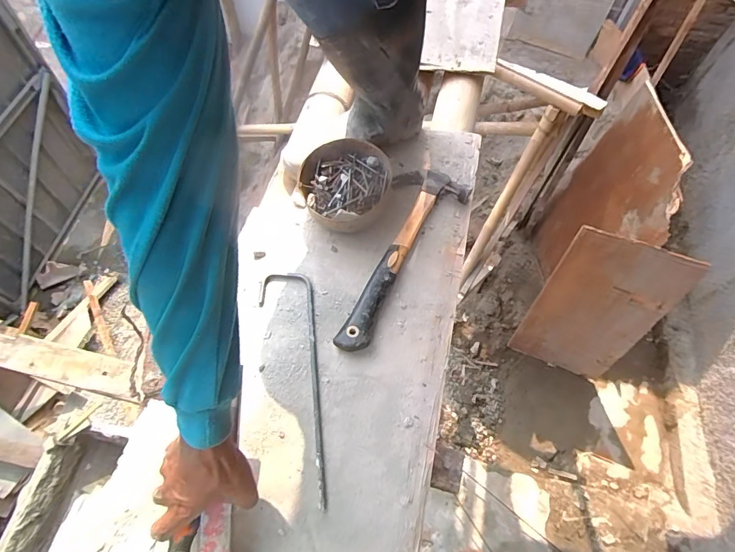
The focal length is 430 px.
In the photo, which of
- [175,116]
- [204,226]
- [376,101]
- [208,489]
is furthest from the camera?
[376,101]

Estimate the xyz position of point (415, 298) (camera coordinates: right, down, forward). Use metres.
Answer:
(0.071, 0.033, 0.634)

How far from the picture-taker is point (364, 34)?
539mm

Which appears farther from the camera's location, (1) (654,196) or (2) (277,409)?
(1) (654,196)

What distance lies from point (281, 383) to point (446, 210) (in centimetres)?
37.2

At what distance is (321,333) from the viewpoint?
59.9 cm

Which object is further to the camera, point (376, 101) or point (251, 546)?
point (376, 101)

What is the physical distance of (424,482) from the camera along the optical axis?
20.48 inches

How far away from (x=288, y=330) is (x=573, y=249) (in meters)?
2.341

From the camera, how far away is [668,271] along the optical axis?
233.2 cm

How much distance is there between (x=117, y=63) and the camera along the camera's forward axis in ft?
0.665

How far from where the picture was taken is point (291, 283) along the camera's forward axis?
2.083 ft

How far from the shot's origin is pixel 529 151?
7.024 feet

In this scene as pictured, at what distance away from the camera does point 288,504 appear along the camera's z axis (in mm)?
499

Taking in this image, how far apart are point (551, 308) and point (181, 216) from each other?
2.560 m

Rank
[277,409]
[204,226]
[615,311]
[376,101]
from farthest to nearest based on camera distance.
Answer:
1. [615,311]
2. [376,101]
3. [277,409]
4. [204,226]

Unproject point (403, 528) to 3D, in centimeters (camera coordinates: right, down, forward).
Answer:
(4.1, 29.1, 49.4)

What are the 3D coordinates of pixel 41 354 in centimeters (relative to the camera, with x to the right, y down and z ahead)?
(-51.3, 12.4, 66.5)

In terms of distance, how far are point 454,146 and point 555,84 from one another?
1848 millimetres

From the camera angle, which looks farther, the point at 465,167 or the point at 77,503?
the point at 465,167

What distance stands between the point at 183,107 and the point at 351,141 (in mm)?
466

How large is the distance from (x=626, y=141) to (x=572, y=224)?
523 millimetres

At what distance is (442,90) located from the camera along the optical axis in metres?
0.849
